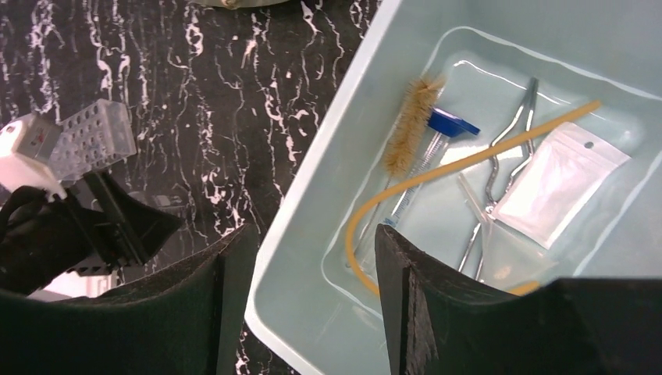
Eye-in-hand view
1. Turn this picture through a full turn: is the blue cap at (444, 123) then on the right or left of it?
right
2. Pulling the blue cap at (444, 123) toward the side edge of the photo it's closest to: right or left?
right
